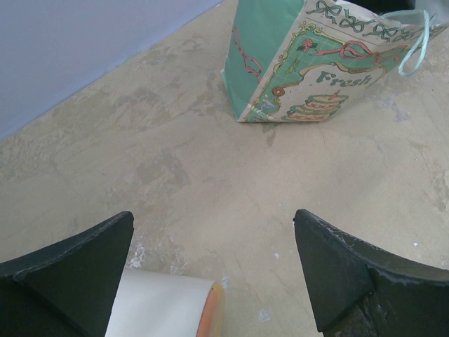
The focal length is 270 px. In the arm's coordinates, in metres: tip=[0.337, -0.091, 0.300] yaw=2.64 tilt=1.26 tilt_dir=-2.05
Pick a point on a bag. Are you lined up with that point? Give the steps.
Bag: pixel (304, 56)
Going straight down, the gripper lands at: (230, 267)
Offset right in the image ≈ 0.098 m
Offset up in the image ≈ 0.223 m
Image right, in the arm's axes = (cos(yaw), sin(yaw)) = (cos(2.64), sin(2.64)) = (-0.877, 0.481)
Image up, in the arm's axes = (-sin(yaw), cos(yaw)) = (-0.481, -0.877)
Move = offset right · image right + offset up · image up = 0.098 · (-0.877, 0.481) + 0.223 · (-0.481, -0.877) = (-0.193, -0.148) m
Target = tip + move = (0.337, -0.091) + (-0.193, -0.148) = (0.144, -0.239) m
Length of the move = √((-0.193)² + (-0.148)²) = 0.243 m
Lined up (within 0.02 m)? 0.243 ≥ 0.02, so no
